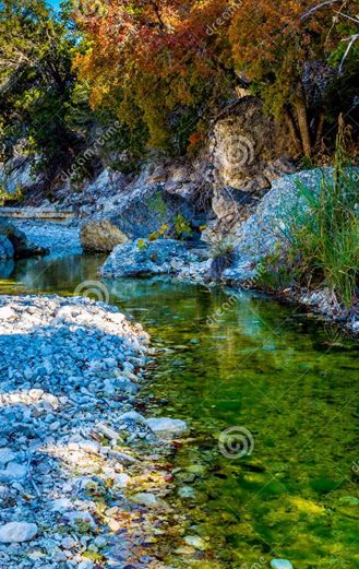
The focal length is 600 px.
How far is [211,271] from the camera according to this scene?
1081cm

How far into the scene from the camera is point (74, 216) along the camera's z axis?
23400mm

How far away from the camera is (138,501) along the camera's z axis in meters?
3.36

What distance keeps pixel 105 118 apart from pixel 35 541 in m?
21.3

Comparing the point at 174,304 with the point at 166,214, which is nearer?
the point at 174,304

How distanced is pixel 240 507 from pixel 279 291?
19.8 ft

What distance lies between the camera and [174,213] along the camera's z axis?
52.7ft

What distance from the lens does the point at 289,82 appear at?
12.2m

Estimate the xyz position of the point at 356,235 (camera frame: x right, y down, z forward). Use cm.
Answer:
(214, -60, 730)

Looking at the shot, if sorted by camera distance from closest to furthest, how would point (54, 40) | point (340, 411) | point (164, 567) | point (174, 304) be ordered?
point (164, 567) → point (340, 411) → point (174, 304) → point (54, 40)

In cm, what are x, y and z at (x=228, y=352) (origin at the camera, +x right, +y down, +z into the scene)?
(51, 70, 631)

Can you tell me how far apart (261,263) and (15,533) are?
24.3 feet

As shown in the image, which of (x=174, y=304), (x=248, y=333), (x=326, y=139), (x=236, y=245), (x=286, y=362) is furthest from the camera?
(x=326, y=139)

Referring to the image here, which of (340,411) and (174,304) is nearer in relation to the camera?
(340,411)

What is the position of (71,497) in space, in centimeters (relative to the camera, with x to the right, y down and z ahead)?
(-58, 114, 330)

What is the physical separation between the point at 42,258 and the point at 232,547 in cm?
1377

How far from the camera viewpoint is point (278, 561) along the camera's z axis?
9.45 feet

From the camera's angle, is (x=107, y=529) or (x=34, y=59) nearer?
(x=107, y=529)

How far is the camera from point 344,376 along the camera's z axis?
5.42 metres

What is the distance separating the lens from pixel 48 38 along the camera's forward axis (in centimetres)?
2752

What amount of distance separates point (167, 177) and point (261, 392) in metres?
14.2

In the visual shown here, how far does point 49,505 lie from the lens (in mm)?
3196

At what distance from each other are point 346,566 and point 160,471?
4.04ft
